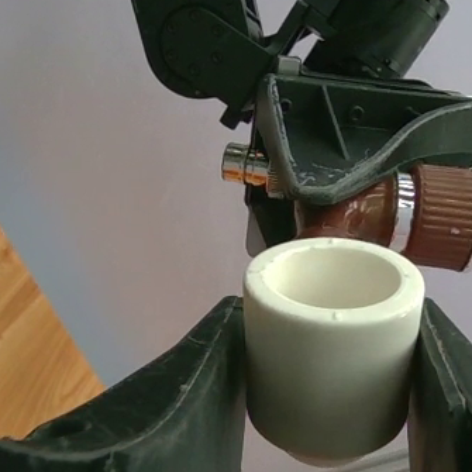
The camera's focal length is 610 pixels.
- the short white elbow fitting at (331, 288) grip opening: 0.032m.
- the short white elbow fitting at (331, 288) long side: 0.047m.
